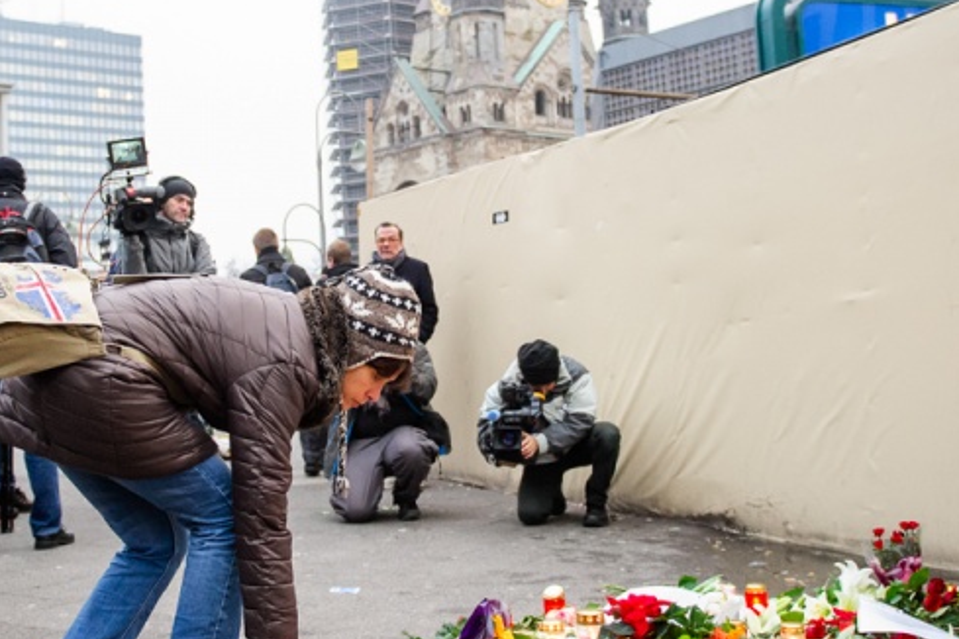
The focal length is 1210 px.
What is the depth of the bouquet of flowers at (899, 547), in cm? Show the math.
Edge pixels: (906, 520), (906, 579)
Physical size ≈ 24.8 cm
Size in pixels = 579 - 520 = 59 px
Distance = focal length * physical size / size in pixels = 1210 * 24.8 / 59 = 508.6 cm
